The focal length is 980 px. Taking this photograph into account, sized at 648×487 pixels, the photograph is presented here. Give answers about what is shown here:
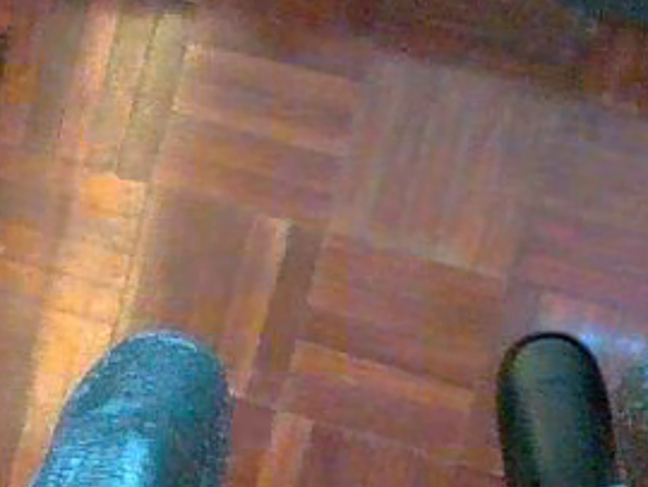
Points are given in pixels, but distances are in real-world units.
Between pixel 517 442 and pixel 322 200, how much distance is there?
21.4 centimetres

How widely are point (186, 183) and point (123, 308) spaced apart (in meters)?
0.10

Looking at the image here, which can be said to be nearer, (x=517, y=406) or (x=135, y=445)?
(x=135, y=445)

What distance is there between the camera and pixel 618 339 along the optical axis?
65.7cm

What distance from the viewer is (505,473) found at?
644mm

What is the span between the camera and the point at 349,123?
689 millimetres

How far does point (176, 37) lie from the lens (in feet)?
2.33

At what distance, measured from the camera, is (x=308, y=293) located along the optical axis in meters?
0.69

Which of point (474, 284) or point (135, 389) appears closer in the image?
point (135, 389)

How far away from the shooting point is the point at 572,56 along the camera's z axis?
2.182 ft

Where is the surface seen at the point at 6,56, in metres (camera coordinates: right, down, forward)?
(-0.232, -0.134, 0.729)

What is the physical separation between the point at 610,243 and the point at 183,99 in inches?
12.38

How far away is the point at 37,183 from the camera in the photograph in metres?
0.72

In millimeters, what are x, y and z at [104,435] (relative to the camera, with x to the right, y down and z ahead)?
(-17, 15, 76)

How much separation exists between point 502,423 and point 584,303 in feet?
0.33

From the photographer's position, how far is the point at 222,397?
0.10 metres

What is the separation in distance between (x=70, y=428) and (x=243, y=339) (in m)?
0.62

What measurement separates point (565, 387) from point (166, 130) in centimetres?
33.0

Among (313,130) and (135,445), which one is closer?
(135,445)

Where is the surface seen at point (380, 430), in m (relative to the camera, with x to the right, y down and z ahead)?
(0.038, 0.133, 0.680)

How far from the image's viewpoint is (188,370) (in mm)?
94
